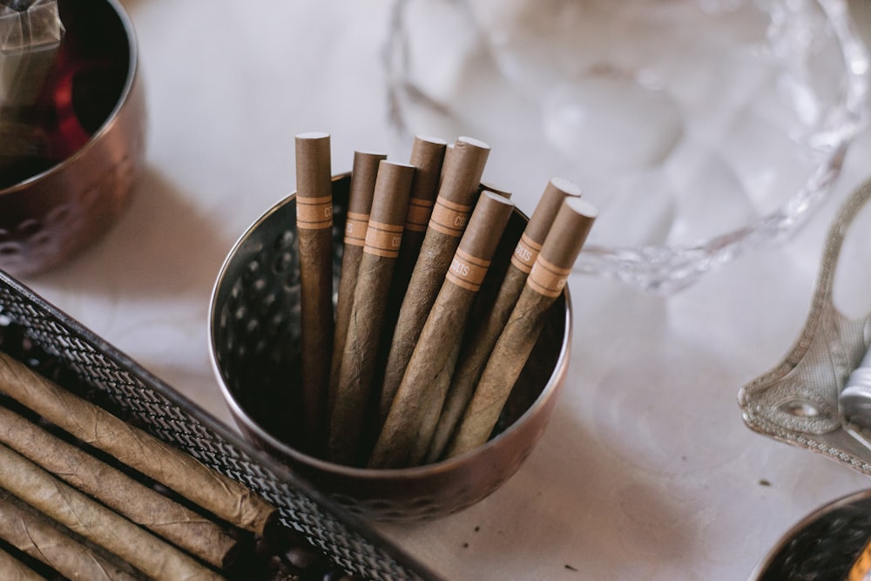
The front-to-back separation from the cigar @ x=314, y=274 back to the surface at x=223, y=170 is 8.8 cm.
The distance separating the cigar @ x=314, y=274 and the surface at x=579, y=453 is roughly 9.3 cm.
The surface at x=205, y=97 has a depth from the camera of 37.3 cm.
